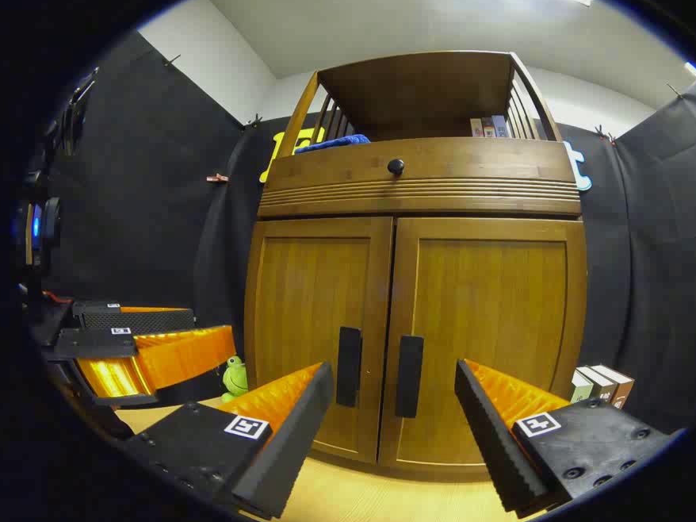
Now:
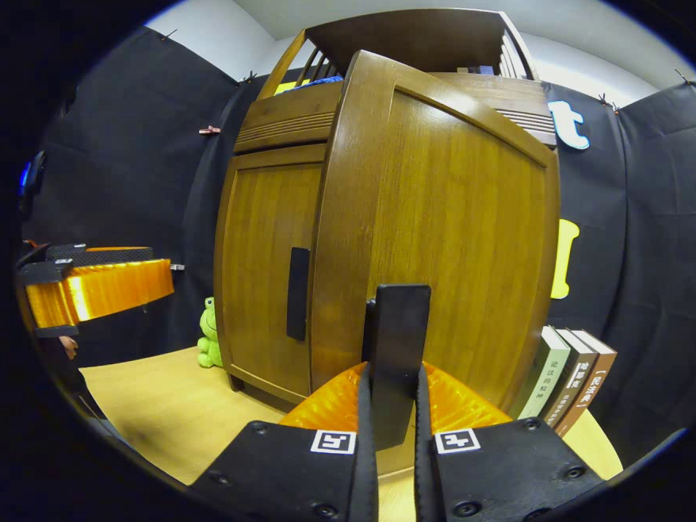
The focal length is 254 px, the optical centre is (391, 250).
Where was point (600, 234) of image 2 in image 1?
[607, 272]
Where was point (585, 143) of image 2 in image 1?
[587, 183]
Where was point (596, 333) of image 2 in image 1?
[611, 364]
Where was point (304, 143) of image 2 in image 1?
[338, 215]
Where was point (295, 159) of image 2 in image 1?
[330, 232]
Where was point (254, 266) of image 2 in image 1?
[292, 337]
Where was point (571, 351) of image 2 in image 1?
[593, 385]
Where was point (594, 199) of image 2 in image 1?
[598, 238]
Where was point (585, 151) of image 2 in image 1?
[588, 191]
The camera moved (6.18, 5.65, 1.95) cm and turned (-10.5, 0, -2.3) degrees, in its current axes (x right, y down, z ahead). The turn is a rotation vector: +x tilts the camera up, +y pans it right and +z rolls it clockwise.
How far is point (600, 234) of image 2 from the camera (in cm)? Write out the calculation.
In image 1: (607, 272)
Lens distortion: too large to triangulate
Estimated depth ≈ 74.3 cm
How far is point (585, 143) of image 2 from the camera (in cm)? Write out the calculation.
In image 1: (587, 183)
Lens distortion: too large to triangulate
Estimated depth ≈ 73.3 cm
